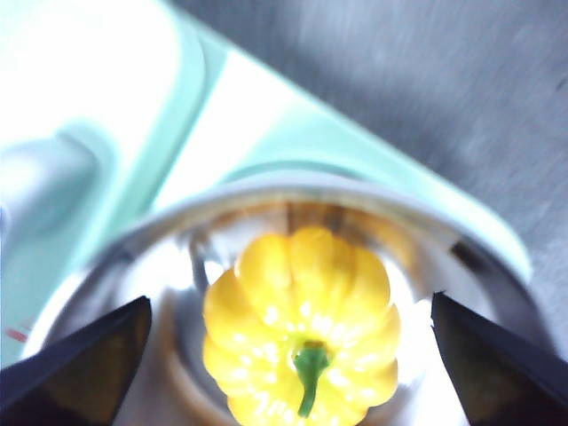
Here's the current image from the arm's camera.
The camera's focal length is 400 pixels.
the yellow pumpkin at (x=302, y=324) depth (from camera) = 137mm
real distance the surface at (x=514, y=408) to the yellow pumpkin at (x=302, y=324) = 69mm
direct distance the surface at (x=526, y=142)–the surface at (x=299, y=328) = 182mm
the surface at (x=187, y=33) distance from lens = 162mm
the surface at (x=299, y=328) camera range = 138mm
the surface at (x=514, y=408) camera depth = 84mm
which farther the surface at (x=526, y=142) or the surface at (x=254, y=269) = The surface at (x=526, y=142)
